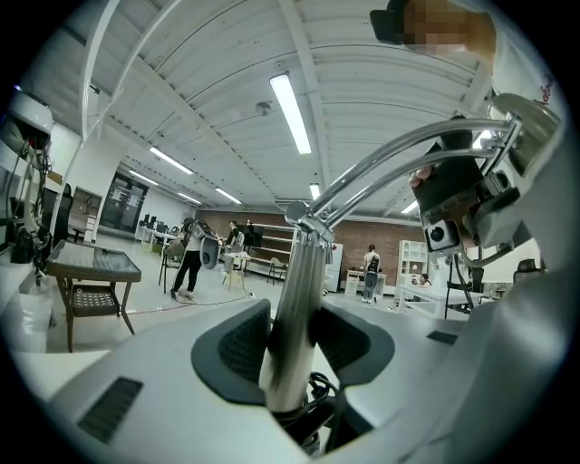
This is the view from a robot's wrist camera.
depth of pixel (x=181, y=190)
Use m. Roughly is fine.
4.32 m.
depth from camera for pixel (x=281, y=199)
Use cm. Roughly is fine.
473 cm.
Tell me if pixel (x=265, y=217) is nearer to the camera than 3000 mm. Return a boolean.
False
